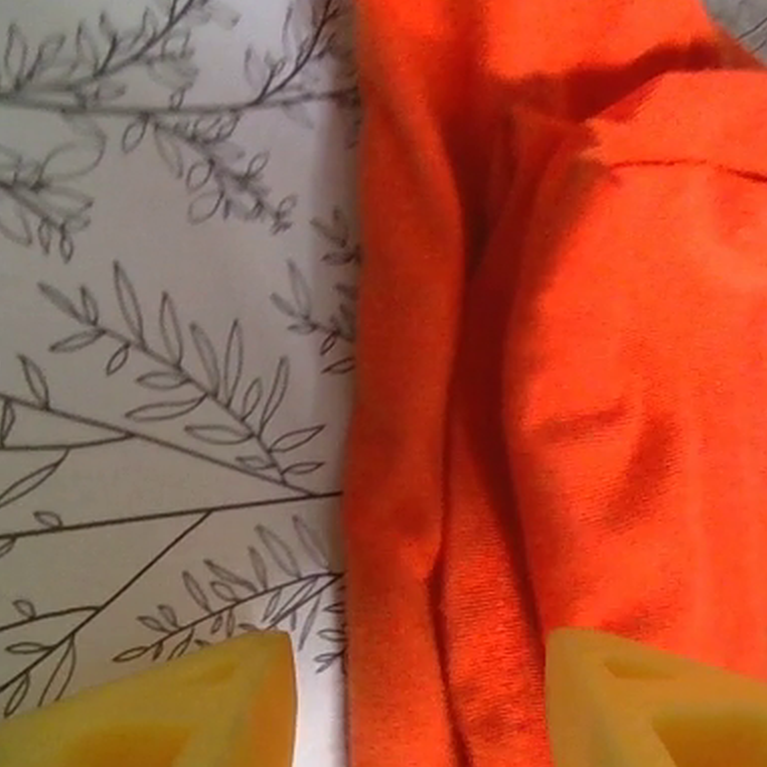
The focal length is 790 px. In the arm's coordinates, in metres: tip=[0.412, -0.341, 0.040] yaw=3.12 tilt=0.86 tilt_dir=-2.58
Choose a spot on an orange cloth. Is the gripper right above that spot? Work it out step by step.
Orange cloth: at (582, 166)
Where the gripper would land: (332, 630)
Offset right in the image ≈ 0.028 m
Offset up in the image ≈ 0.063 m
Image right, in the arm's axes = (cos(yaw), sin(yaw)) = (cos(3.12), sin(3.12)) = (-1.000, 0.022)
Image up, in the arm's axes = (-sin(yaw), cos(yaw)) = (-0.022, -1.000)
Move = offset right * image right + offset up * image up = 0.028 * (-1.000, 0.022) + 0.063 * (-0.022, -1.000) = (-0.029, -0.062) m
Goal = tip + move = (0.412, -0.341) + (-0.029, -0.062) = (0.383, -0.403) m
Length of the move = sqrt((-0.029)^2 + (-0.062)^2) = 0.068 m
Lined up (within 0.02 m)? 0.068 >= 0.02, so no
